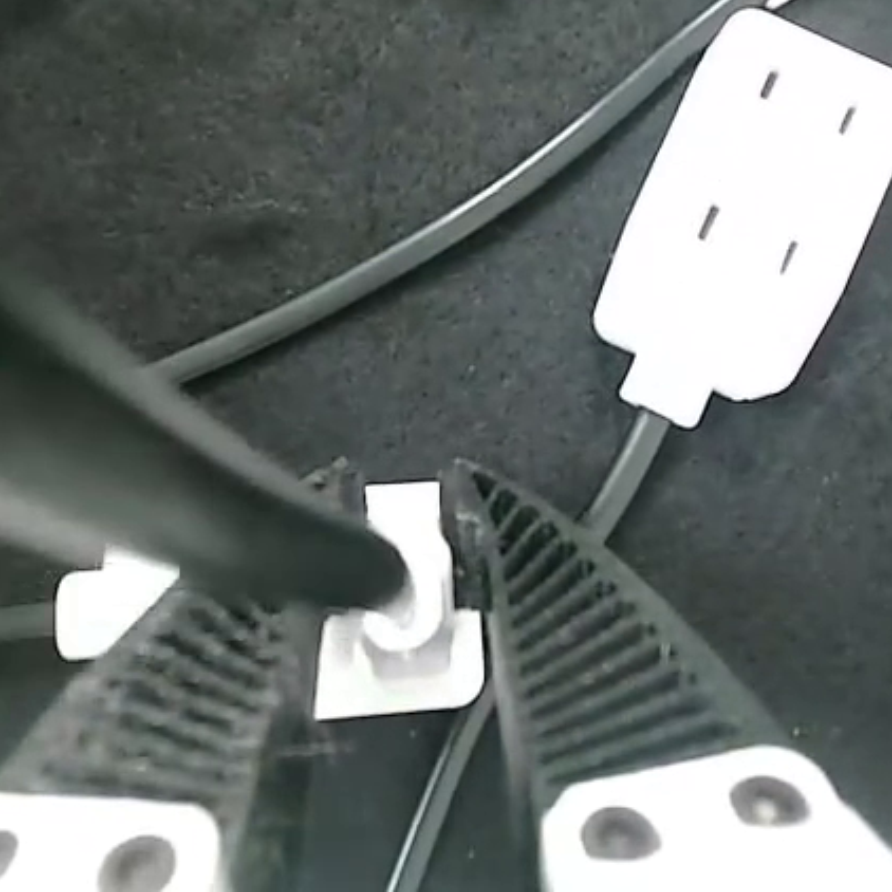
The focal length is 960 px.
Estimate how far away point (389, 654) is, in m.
0.118
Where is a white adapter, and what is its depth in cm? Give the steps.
Pixel: (772, 172)
Edges: (664, 418), (830, 41)
Apparent size = sqrt((830 - 664)^2 + (418 - 41)^2) = 412 px
True size ≈ 5.6 cm
Depth = focal length * true size / apparent size = 960 * 5.6 / 412 = 13.0 cm
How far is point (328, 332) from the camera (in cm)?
14.5
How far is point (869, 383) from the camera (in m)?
0.149
